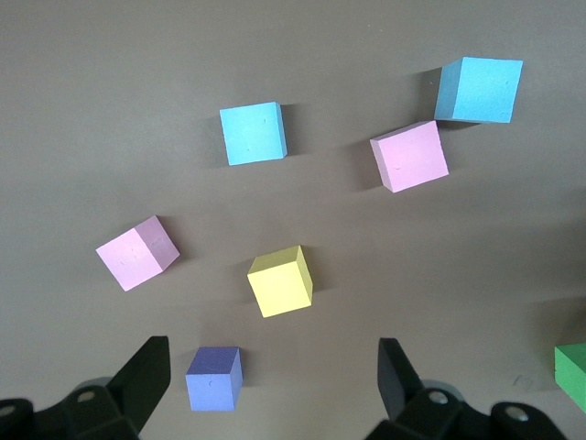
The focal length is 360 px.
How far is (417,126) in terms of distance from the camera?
0.38 metres

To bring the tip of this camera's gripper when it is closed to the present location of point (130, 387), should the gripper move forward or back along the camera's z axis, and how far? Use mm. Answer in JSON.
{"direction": "back", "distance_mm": 48}

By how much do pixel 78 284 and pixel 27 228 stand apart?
102 mm

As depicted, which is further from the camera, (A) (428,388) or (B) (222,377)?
(B) (222,377)

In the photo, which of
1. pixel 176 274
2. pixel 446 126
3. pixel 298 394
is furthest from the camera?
pixel 298 394

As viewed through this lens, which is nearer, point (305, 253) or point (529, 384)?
point (305, 253)

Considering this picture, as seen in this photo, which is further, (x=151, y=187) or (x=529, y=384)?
(x=529, y=384)

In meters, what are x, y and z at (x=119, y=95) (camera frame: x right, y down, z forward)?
(-0.217, -0.158, 0.433)

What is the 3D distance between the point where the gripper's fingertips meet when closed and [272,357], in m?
0.38

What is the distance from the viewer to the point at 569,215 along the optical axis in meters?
0.44

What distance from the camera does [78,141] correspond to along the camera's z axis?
451 millimetres

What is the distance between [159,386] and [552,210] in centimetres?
49.1

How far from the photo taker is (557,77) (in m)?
0.40

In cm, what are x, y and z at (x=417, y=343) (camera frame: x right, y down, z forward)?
(17.3, 17.0, 50.4)

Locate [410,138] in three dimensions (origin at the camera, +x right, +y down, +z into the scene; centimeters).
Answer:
(12.1, -8.9, 37.3)

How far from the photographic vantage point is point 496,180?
0.44 m

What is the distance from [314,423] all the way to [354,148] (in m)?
0.42

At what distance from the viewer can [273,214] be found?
1.523 ft

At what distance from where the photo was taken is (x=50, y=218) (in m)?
0.48

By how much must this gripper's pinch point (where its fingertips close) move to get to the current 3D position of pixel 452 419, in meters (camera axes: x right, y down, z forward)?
(0.053, -0.009, -0.069)

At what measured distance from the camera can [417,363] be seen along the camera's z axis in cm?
51.2

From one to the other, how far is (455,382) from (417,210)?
0.27 meters

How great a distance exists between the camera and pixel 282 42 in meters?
0.41

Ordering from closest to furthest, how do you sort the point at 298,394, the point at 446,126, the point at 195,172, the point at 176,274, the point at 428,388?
the point at 428,388 → the point at 446,126 → the point at 195,172 → the point at 176,274 → the point at 298,394

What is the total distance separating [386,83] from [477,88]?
0.330 ft

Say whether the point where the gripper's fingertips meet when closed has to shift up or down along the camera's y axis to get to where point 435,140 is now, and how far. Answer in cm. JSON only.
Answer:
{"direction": "up", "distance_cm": 15.0}

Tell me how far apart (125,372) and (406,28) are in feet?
1.41
